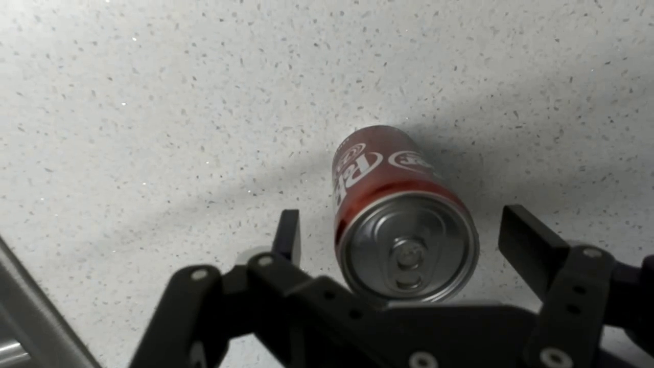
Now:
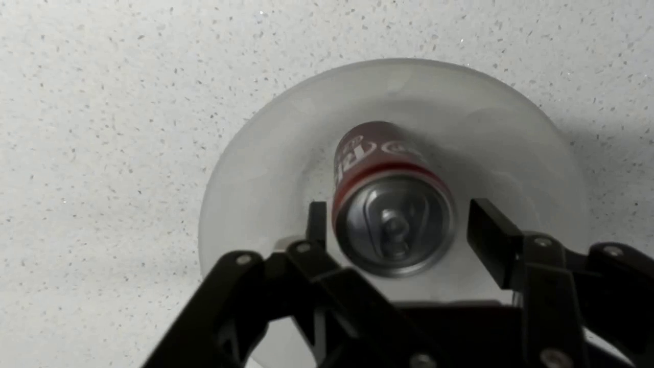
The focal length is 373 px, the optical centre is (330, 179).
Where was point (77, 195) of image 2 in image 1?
out of view
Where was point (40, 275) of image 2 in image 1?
[66, 31]
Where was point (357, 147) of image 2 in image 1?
moved
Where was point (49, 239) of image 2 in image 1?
out of view
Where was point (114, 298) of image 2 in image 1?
[173, 32]
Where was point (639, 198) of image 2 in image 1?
out of view
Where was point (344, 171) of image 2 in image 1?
moved
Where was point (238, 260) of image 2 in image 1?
on the gripper
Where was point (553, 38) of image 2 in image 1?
out of view
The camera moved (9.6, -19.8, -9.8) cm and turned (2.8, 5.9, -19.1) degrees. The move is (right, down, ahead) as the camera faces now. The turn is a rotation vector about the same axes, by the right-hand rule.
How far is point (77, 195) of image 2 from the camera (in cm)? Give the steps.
Match in image 1: out of view, so can't triangulate
Estimated depth: about 27.6 cm
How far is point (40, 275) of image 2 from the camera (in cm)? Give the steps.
Match in image 1: (66, 31)
Lens distortion: small
Without the rotation = (66, 31) rotated by (-2.8, -5.9, 19.1) degrees = (78, -46)
Parallax in y = -46 - 275 = -321 px
Pixels from centre = -46 - 179 = -225 px
Depth = (focal length * move down - pixels from centre * move ahead) / parallax = (373 * (-19.8) - (-225) * (-9.8)) / (-321) = (-7385.4 - 2205) / (-321) = -9590.4 / (-321) = 29.9 cm
